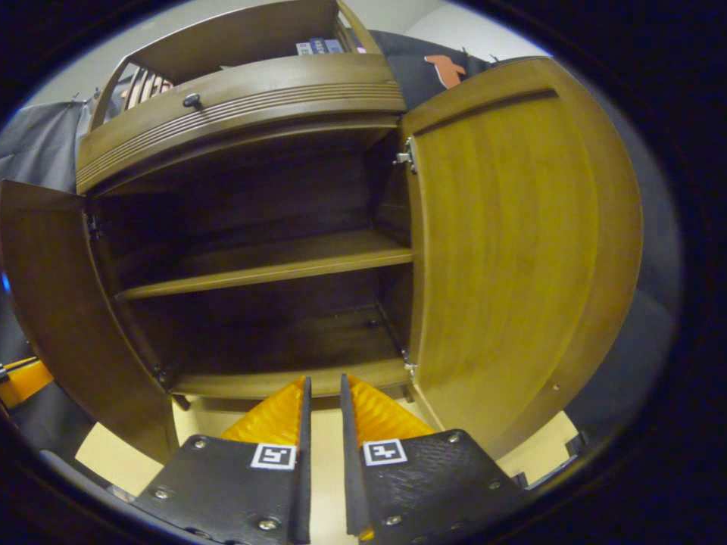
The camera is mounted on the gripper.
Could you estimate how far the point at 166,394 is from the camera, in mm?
339 mm.
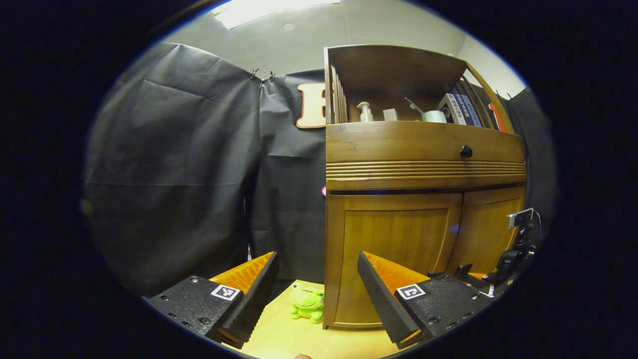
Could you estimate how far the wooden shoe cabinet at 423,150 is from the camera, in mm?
232 mm.
